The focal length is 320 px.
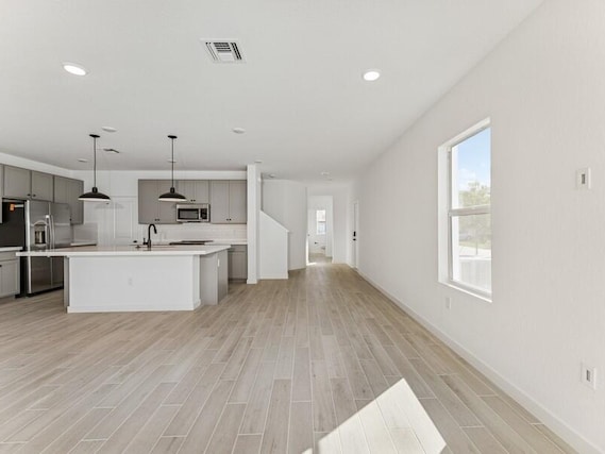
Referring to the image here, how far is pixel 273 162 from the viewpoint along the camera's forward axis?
671cm

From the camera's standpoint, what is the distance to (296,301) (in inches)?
212

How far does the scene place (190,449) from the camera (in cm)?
179

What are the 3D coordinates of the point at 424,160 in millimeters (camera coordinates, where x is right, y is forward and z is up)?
(1511, 3875, 825)

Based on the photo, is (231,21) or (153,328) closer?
(231,21)

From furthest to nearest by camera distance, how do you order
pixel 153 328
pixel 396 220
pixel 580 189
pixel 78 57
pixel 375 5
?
pixel 396 220 → pixel 153 328 → pixel 78 57 → pixel 375 5 → pixel 580 189

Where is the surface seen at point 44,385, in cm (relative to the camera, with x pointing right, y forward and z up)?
(-202, 258, -124)

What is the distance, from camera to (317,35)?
2.33 metres

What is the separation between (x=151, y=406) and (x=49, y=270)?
5524 millimetres

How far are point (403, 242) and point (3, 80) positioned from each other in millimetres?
4855

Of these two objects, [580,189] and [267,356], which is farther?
[267,356]

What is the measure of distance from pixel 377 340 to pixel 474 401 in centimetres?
128

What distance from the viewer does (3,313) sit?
4845mm

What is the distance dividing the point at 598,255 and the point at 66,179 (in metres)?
8.73

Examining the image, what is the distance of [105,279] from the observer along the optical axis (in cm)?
480

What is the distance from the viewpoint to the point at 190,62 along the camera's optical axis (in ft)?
9.00

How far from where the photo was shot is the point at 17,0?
204cm

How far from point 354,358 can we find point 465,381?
933 millimetres

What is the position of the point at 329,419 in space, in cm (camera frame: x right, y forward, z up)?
(17, 204, -124)

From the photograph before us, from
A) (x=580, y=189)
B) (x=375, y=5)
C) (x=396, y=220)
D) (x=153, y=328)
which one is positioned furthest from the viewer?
(x=396, y=220)

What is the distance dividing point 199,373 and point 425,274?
8.88 ft

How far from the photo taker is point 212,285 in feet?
17.2

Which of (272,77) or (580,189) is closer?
(580,189)
